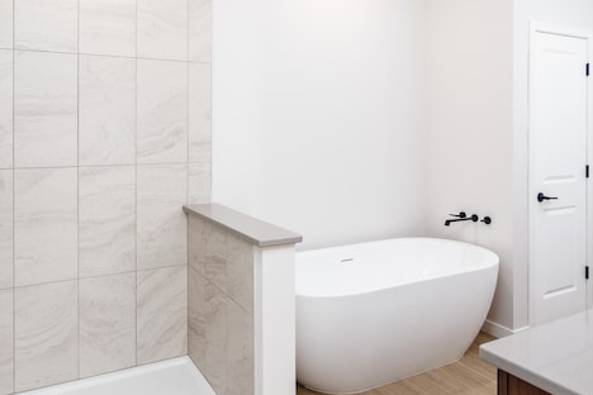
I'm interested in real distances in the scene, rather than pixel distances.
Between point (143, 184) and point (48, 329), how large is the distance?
911mm

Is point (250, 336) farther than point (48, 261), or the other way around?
point (48, 261)

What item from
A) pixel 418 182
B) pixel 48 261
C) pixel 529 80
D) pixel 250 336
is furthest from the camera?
pixel 418 182

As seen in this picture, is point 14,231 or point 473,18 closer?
point 14,231

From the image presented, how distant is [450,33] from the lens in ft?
11.9

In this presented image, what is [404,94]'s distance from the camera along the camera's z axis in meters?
3.77

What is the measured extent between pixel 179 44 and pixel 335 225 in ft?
5.25

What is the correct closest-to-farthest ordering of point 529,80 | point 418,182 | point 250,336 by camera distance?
point 250,336, point 529,80, point 418,182

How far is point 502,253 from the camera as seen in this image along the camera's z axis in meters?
3.33

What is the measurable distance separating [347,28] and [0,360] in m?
2.92

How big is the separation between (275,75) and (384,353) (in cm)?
181

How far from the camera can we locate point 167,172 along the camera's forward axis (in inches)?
110

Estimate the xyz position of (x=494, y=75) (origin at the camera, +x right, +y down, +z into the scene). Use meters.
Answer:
(1.32, -0.82, 3.33)

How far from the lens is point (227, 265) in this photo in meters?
2.34

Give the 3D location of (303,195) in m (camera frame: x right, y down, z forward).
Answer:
(0.04, -0.01, 3.34)

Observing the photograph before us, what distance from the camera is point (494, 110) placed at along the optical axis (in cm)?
334

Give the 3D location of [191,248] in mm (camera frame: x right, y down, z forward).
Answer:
(-601, 294, 2796)

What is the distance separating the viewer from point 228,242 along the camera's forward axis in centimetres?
231

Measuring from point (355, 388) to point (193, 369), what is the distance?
3.00 feet

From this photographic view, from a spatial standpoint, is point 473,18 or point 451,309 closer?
point 451,309

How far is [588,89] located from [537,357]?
10.7ft

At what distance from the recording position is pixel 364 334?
2.49 m

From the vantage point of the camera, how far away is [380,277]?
11.3 feet
